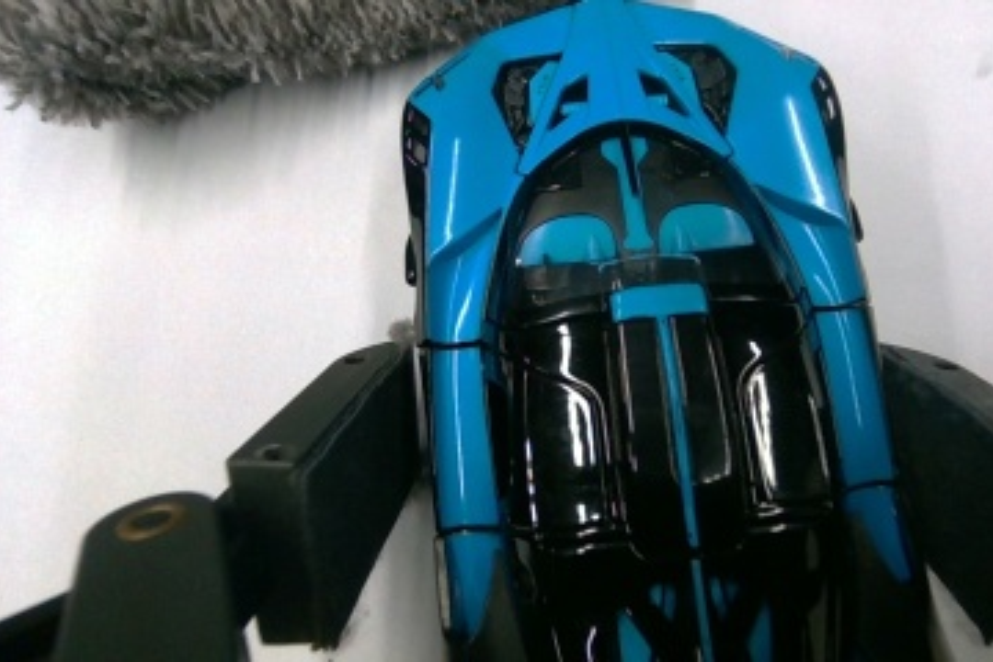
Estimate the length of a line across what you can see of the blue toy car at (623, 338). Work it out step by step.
Physical span: about 6.1 cm
Endpoints: (419, 359), (869, 314)
Span in pixels = sqrt((869 - 419)^2 + (359 - 314)^2) = 452 px
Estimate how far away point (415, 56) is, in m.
0.115
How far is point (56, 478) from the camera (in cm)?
10.0
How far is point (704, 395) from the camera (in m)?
0.064
